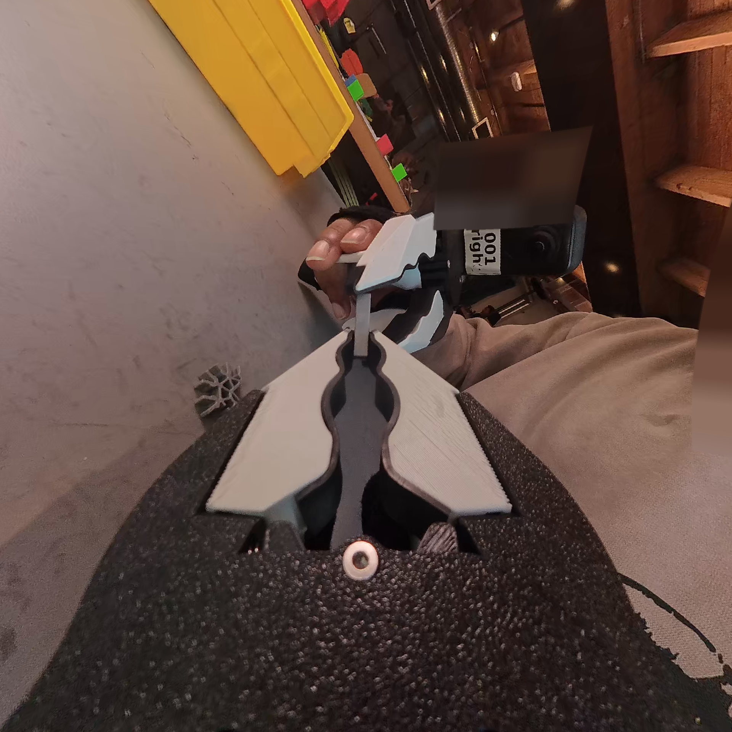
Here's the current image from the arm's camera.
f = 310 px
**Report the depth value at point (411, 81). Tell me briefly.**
Maybe 487.3 cm.

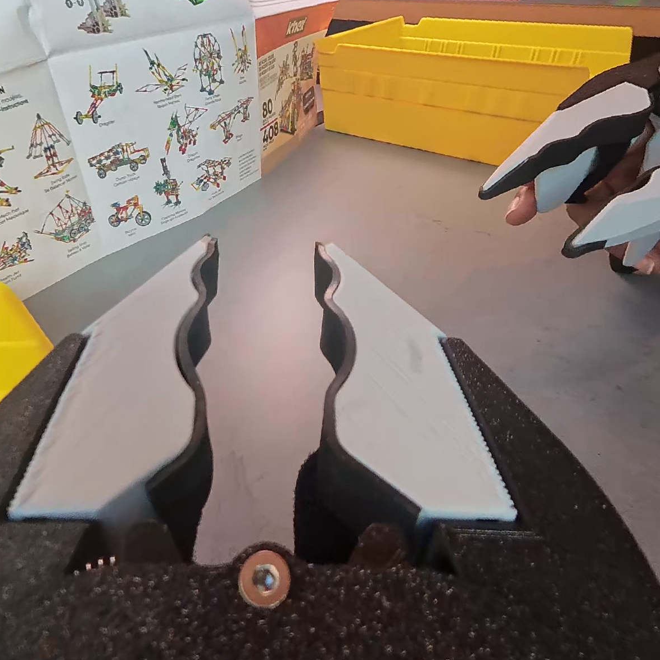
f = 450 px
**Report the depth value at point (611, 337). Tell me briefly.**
Maybe 29.5 cm.

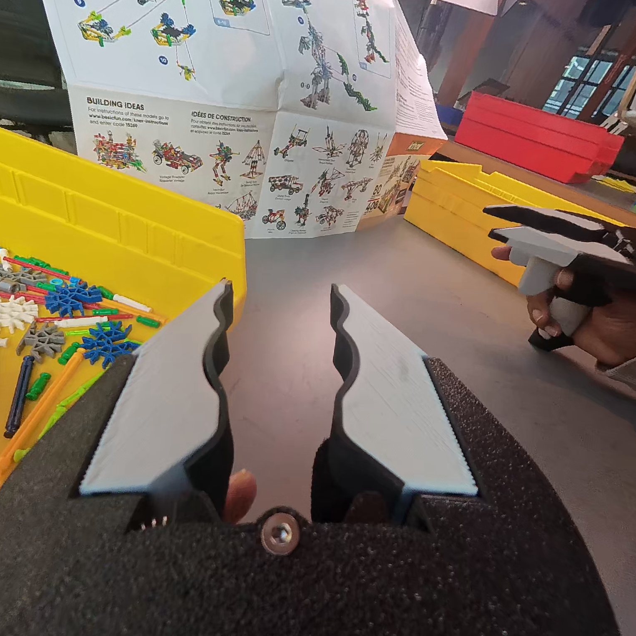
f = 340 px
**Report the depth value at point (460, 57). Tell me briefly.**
Maybe 367.8 cm.

